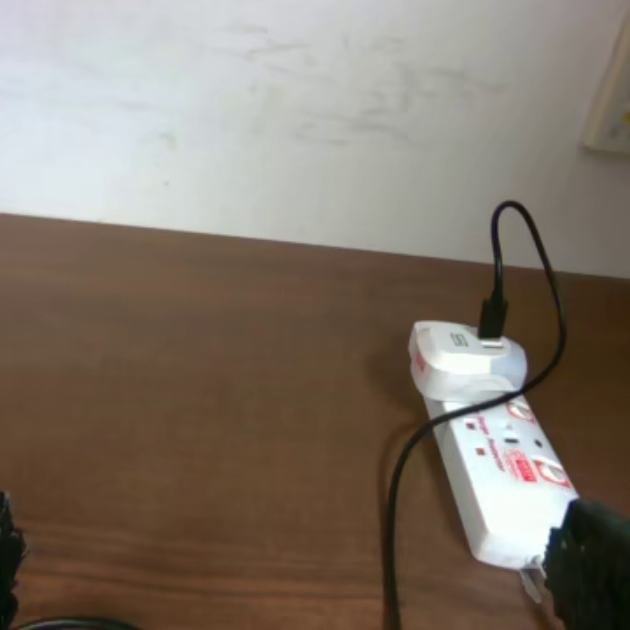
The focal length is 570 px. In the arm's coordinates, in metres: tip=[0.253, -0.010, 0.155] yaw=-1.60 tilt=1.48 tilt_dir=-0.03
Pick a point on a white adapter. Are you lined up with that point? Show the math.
White adapter: pixel (511, 483)
Spot straight below the gripper: below the picture
Offset right in the picture ≈ 0.134 m
Offset up in the picture ≈ 0.156 m
Picture right, in the arm's axes = (cos(yaw), sin(yaw)) = (cos(-1.60), sin(-1.60)) = (-0.029, -1.000)
Picture up, in the arm's axes = (-sin(yaw), cos(yaw)) = (1.000, -0.029)
Move = offset right · picture right + offset up · picture up = 0.134 · (-0.029, -1.000) + 0.156 · (1.000, -0.029) = (0.152, -0.139) m
Goal = tip + move = (0.253, -0.010) + (0.152, -0.139) = (0.405, -0.149) m
Length of the move = √(0.152² + (-0.139)²) = 0.206 m
Lined up (within 0.02 m)? 0.206 ≥ 0.02, so no
